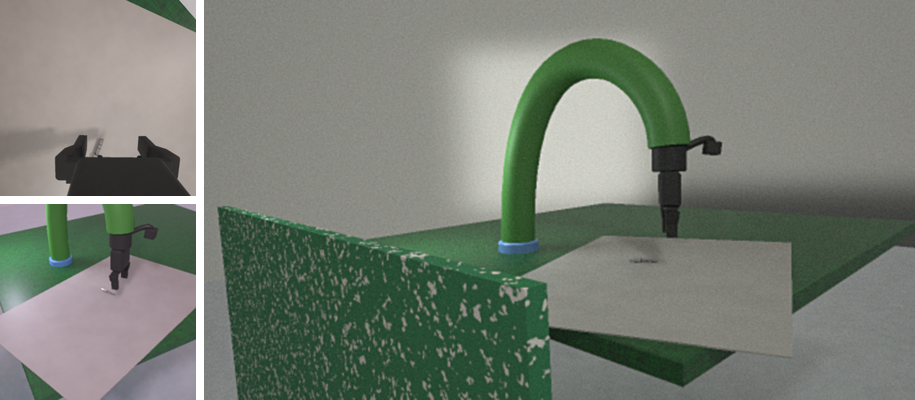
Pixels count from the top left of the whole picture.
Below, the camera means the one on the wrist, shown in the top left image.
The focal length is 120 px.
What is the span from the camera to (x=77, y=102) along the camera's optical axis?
19.8 centimetres

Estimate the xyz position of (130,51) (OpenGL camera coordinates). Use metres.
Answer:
(0.054, 0.076, -0.189)

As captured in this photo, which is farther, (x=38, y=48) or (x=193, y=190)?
(x=193, y=190)

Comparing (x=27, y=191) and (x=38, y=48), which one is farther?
(x=27, y=191)

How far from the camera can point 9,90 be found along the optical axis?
0.631 ft

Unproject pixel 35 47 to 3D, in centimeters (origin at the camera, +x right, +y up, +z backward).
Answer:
(-9.7, 7.9, -18.4)

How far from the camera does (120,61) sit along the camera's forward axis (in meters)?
0.190

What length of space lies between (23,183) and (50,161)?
66mm

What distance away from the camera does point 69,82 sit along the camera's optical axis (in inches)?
7.60

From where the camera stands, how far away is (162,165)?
8.3 cm

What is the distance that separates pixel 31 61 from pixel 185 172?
352 millimetres

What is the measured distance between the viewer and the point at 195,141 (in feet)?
0.711

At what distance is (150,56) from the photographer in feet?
0.625

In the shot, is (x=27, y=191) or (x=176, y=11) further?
(x=27, y=191)

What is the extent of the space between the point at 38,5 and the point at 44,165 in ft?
0.860

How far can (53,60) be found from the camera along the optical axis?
18.7cm

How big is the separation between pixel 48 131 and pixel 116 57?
0.170 m

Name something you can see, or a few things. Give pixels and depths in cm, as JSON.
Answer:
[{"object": "plug", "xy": [98, 148], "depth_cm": 20.3}]
